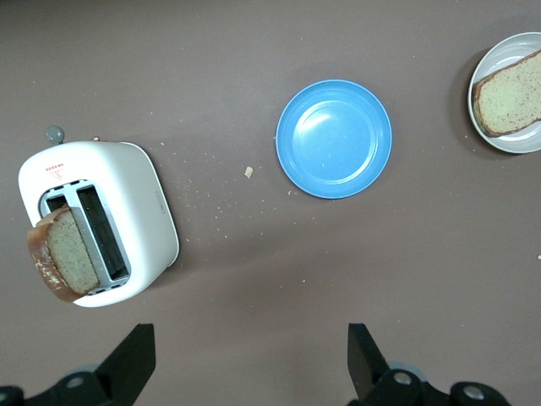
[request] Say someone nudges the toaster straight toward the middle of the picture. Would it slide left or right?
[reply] right
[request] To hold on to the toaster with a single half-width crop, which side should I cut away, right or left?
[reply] right
